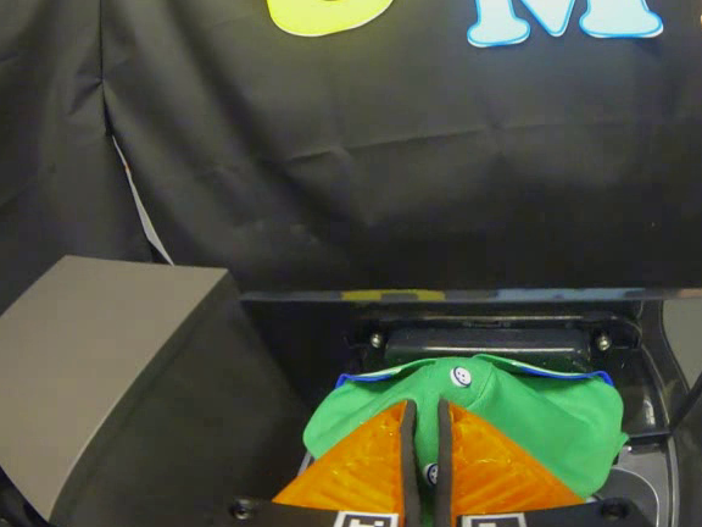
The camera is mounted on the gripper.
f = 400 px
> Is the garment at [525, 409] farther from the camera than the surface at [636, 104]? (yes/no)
no
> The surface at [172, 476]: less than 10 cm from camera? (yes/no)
no
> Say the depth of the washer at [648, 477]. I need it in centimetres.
Around 23.4 cm.
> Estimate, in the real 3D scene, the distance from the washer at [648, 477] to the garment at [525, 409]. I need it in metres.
~0.271 m
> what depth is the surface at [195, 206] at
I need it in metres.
It's 0.966 m away.
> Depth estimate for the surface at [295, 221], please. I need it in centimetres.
I'd estimate 93.6 cm.
